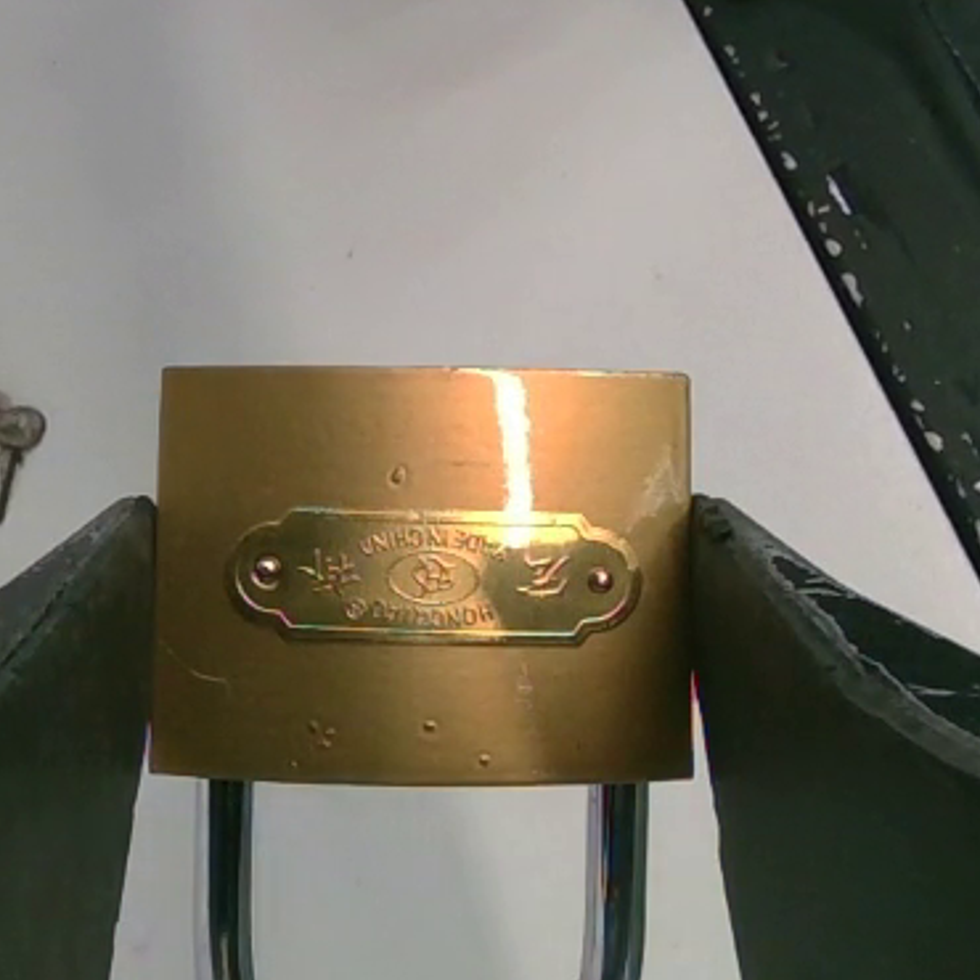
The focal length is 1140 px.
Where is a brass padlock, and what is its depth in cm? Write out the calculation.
Position in the image: (422, 515)
Edge pixels: (421, 369), (421, 782)
Apparent span = 782 - 369 = 413 px
Physical span ≈ 4.9 cm
Depth = focal length * physical span / apparent span = 1140 * 4.9 / 413 = 13.5 cm
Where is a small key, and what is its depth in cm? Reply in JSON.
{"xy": [17, 422], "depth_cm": 41.1}
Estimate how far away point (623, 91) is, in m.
0.389
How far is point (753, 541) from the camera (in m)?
0.125
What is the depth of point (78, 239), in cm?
43.9
